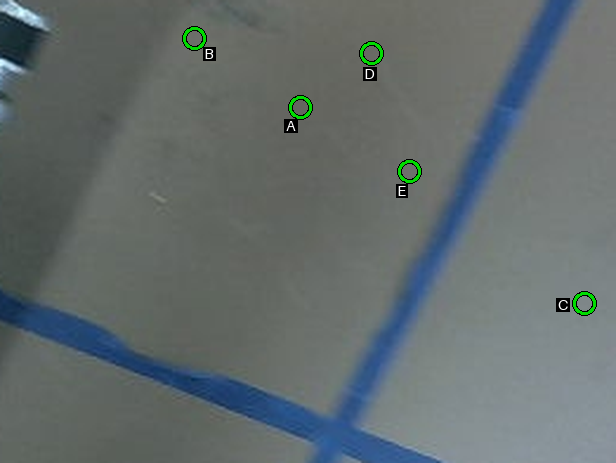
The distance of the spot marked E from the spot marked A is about 0.041 m.
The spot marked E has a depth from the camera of 0.348 m.
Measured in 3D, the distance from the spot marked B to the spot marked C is 0.156 m.
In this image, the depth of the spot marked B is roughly 0.321 m.
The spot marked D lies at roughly 0.336 m from the camera.
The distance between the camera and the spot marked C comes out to 0.374 m.
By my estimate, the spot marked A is 0.334 m from the camera.
